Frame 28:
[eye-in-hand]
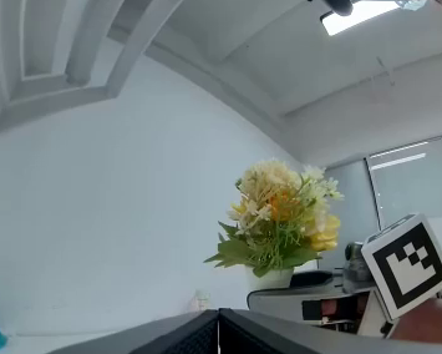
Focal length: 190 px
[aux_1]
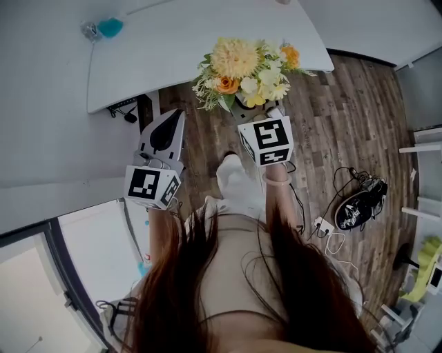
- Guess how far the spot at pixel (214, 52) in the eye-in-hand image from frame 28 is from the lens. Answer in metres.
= 1.88
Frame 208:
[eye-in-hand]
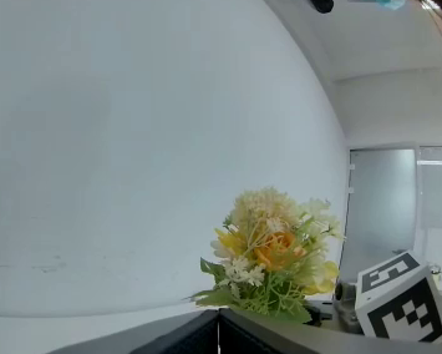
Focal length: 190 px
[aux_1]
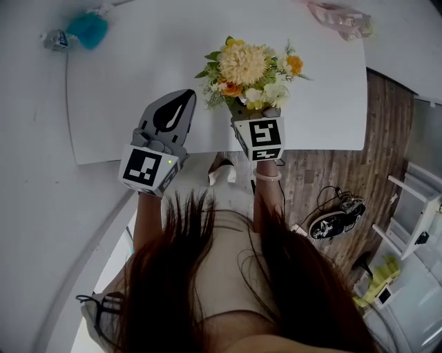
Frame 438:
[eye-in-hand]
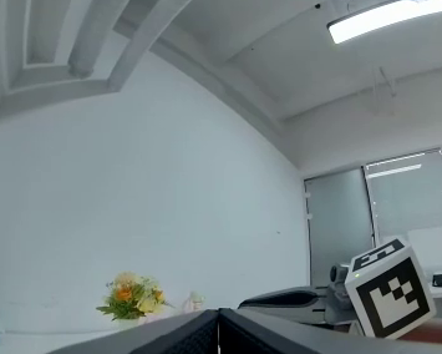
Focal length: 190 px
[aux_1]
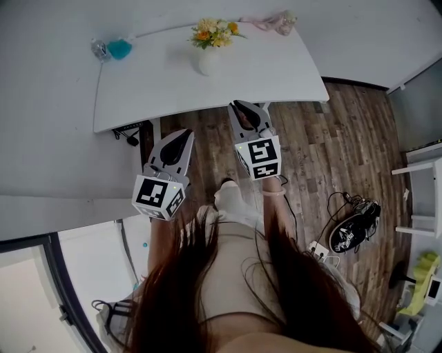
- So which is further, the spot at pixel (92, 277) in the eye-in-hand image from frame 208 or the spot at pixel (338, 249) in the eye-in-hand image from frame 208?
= spot at pixel (338, 249) in the eye-in-hand image from frame 208
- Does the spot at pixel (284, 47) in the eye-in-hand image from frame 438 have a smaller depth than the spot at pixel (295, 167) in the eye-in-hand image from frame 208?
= No
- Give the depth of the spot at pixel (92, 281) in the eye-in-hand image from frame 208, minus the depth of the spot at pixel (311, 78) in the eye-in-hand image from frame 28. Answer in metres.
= -1.96
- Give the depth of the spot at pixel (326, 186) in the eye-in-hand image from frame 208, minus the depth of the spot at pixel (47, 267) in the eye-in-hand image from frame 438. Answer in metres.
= 1.06
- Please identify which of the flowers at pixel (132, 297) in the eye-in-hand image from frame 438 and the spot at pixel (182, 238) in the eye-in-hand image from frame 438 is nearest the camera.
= flowers at pixel (132, 297) in the eye-in-hand image from frame 438
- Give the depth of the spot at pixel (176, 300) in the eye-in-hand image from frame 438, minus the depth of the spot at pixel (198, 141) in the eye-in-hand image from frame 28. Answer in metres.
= -0.47
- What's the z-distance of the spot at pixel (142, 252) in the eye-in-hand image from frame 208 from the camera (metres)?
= 0.46
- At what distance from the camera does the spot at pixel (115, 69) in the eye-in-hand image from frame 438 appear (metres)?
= 0.83
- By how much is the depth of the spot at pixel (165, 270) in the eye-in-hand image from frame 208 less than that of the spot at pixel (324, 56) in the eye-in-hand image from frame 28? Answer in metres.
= 1.52
